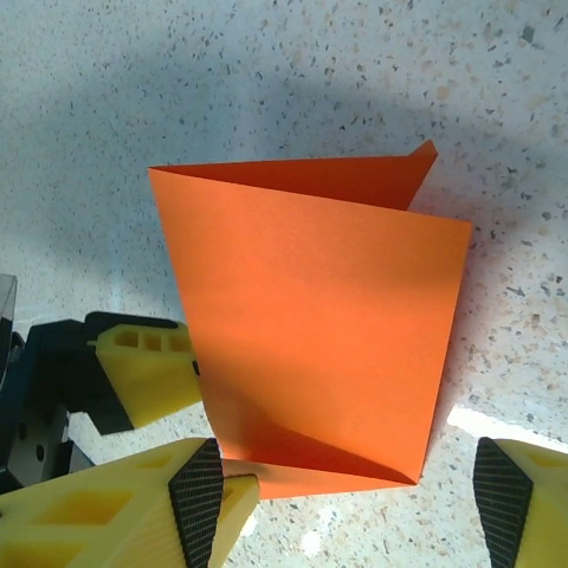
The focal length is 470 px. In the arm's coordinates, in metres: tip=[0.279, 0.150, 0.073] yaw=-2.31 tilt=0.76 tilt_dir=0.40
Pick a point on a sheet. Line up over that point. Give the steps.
Sheet: at (317, 321)
Going straight down, the gripper lands at: (489, 371)
Error right in the image ≈ -0.045 m
Error up in the image ≈ 0.015 m
Image right, in the arm's axes = (cos(yaw), sin(yaw)) = (cos(-2.31), sin(-2.31)) = (-0.674, -0.739)
Image up, in the arm's axes = (-sin(yaw), cos(yaw)) = (0.739, -0.674)
Move = error right × image right + error up × image up = -0.045 × (-0.674, -0.739) + 0.015 × (0.739, -0.674) = (0.041, 0.023) m
New position = tip + move = (0.279, 0.150) + (0.041, 0.023) = (0.320, 0.173) m
Length of the move = √(0.041² + 0.023²) = 0.047 m
Lined up to begin with (within 0.02 m)? 0.047 ≥ 0.02, so no
